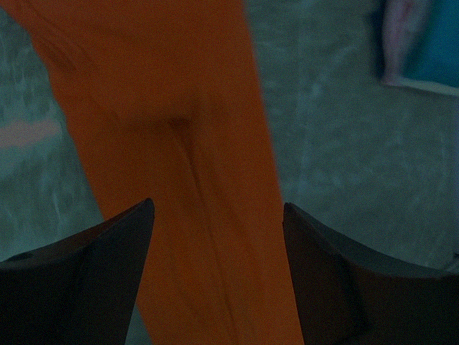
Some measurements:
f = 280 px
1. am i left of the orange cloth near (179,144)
No
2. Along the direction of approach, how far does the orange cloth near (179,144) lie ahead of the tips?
~13.1 cm
